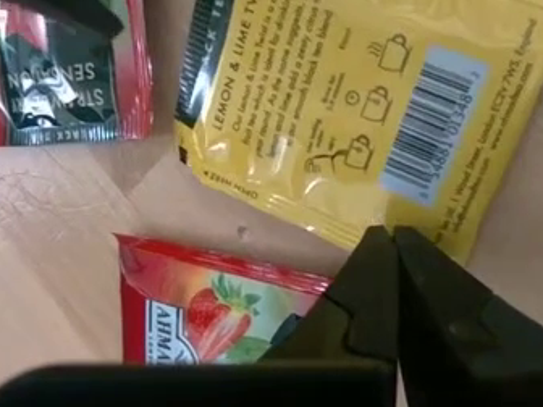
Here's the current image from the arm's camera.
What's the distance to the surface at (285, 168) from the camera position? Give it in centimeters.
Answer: 11.8 centimeters or so.
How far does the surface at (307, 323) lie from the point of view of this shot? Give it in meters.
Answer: About 0.068 meters from the camera.
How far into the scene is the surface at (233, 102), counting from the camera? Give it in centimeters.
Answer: 11.9 centimeters from the camera.
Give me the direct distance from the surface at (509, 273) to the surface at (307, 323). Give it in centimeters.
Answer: I'd say 5.7 centimeters.
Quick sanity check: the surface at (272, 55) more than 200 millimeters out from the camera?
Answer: no
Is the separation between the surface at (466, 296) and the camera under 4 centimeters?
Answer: no
